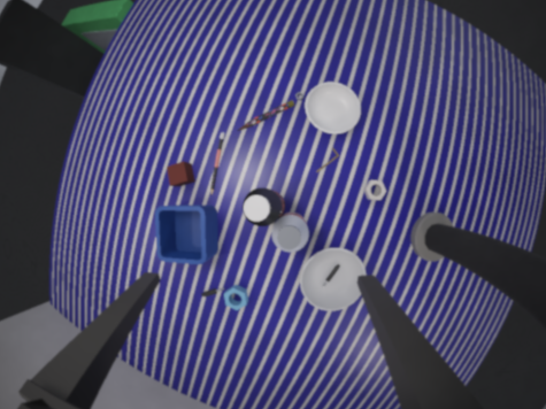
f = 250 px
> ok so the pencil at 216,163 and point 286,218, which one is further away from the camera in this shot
the pencil at 216,163
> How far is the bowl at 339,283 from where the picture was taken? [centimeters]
42 centimeters
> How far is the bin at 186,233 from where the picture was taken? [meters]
0.44 meters
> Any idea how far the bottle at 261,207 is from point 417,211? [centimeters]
30 centimeters
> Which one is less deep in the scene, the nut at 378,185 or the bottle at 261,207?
the bottle
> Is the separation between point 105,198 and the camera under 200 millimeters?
no
